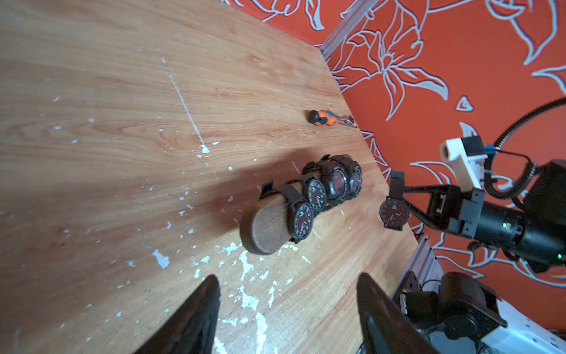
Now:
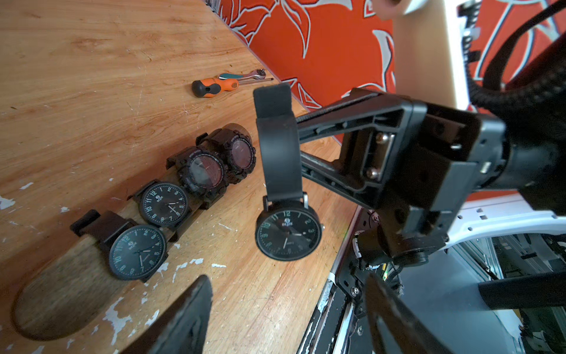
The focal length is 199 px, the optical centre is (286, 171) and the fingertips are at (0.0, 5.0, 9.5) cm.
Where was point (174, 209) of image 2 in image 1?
[318, 201]
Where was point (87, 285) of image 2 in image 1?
[277, 228]
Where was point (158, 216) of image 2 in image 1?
[312, 201]
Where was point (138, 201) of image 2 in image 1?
[304, 186]
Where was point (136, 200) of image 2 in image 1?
[302, 184]
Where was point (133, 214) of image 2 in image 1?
[301, 194]
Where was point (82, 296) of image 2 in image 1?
[274, 233]
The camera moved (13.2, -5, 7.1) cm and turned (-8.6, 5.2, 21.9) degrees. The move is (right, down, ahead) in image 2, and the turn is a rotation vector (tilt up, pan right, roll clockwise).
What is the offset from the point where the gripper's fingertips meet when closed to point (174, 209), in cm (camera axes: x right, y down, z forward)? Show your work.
Same point in image 1: (318, 201)
Lens distortion: small
Corrected for the turn = (318, 201) rotated by (8.6, -5.2, -21.9) degrees = (303, 161)
Disparity in x = 303 − 174 = 129 px
Pixels from centre = 303 − 286 = 17 px
Depth = (focal length × move right − pixels from centre × move ahead) ÷ disparity = (199 × 13.2 − 17 × 7.1) ÷ 129 = (2626.8 − 120.7) ÷ 129 = 2506.1 ÷ 129 = 19.4 cm
Right of the camera ≈ -10.9 cm
Down from the camera ≈ 3.5 cm
Offset = (right, down, depth) − fingertips = (-10.9, 3.5, 19.4) − (0.0, 5.0, 9.5) = (-10.9, -1.5, 9.9) cm
If I closed now, would that point be between the fingertips? no
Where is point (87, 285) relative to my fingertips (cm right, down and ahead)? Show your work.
Same point in image 1: (277, 228)
Lens distortion: small
Corrected for the turn = (277, 228) rotated by (8.6, -5.2, -21.9) degrees = (276, 200)
Disparity in x = 276 − 87 = 189 px
Pixels from centre = 276 − 286 = -10 px
Depth = (focal length × move right − pixels from centre × move ahead) ÷ disparity = (199 × 13.2 − (-10) × 7.1) ÷ 189 = (2626.8 − (-71)) ÷ 189 = 2697.8 ÷ 189 = 14.3 cm
Right of the camera ≈ -14.3 cm
Down from the camera ≈ 7.8 cm
Offset = (right, down, depth) − fingertips = (-14.3, 7.8, 14.3) − (0.0, 5.0, 9.5) = (-14.3, 2.8, 4.8) cm
If I closed now, would that point be between the fingertips? no
